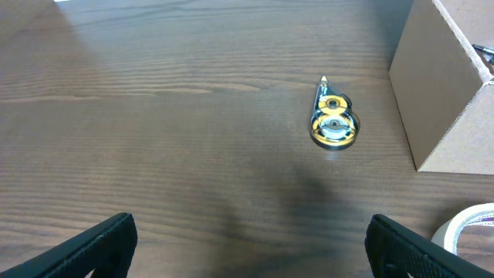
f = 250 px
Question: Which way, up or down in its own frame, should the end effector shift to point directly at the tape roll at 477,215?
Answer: down

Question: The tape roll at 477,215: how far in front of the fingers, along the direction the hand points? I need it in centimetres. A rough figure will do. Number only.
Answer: 6

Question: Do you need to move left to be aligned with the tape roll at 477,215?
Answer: no

